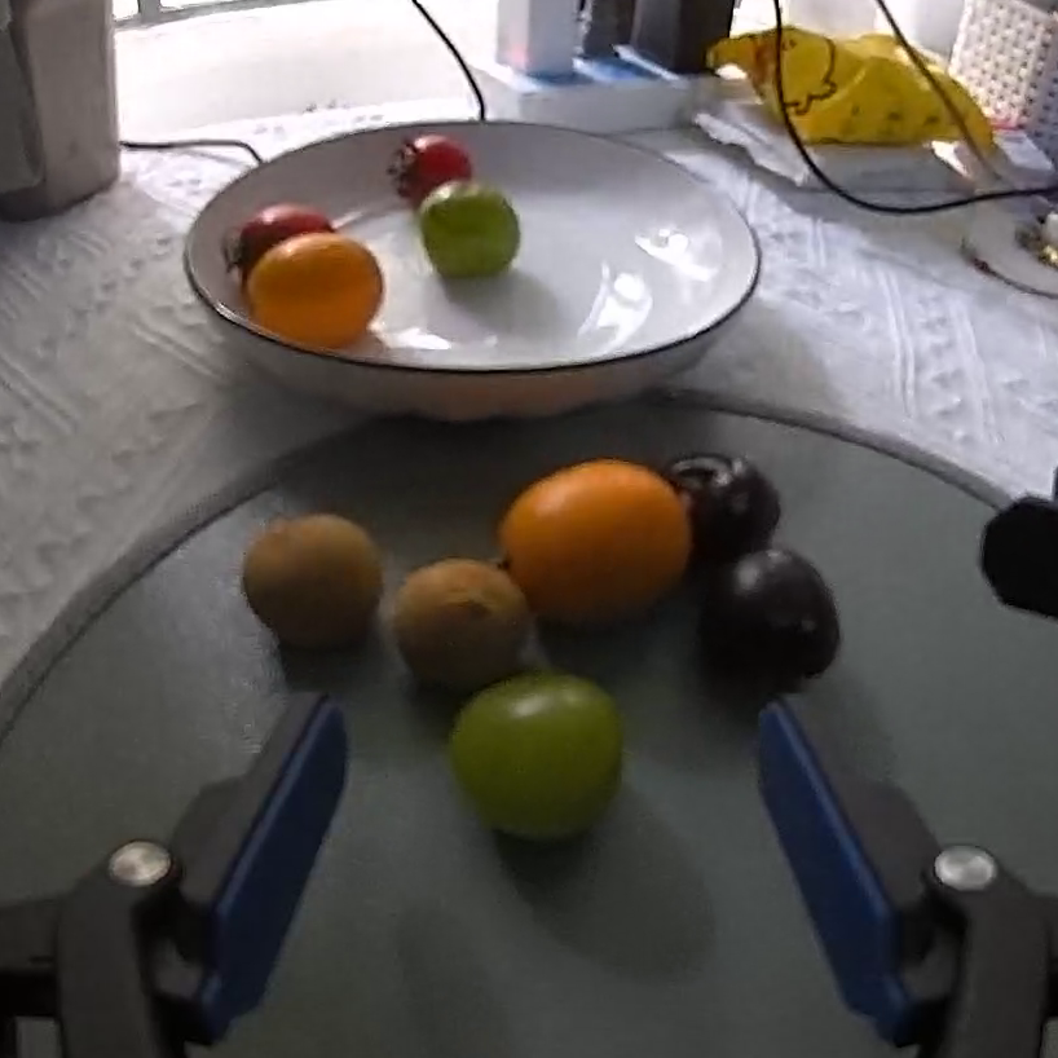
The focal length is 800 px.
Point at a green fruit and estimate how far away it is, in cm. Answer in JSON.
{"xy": [536, 754], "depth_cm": 12.0}
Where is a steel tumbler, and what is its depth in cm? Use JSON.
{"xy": [42, 40], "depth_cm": 22.5}
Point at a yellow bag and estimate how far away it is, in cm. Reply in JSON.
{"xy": [850, 86], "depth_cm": 30.7}
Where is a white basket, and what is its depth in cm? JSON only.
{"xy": [1050, 60], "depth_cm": 32.2}
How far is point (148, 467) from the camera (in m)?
0.188
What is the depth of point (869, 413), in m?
0.230
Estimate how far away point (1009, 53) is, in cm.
34.8
